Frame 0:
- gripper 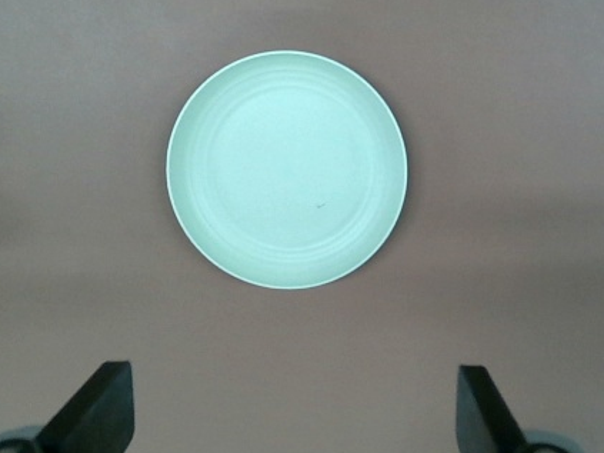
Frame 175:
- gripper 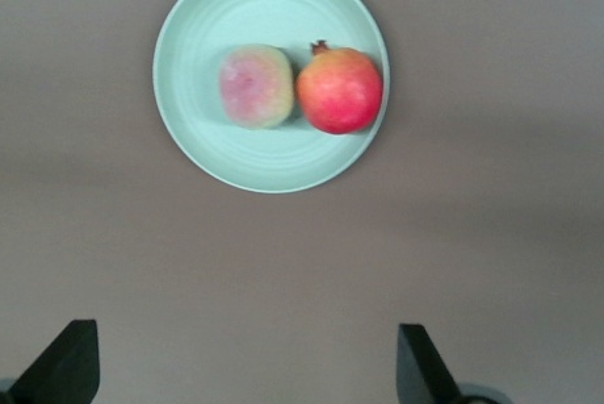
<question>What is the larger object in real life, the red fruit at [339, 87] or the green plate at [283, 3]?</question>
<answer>The green plate.</answer>
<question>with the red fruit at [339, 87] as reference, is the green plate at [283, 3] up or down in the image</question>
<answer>Up.</answer>
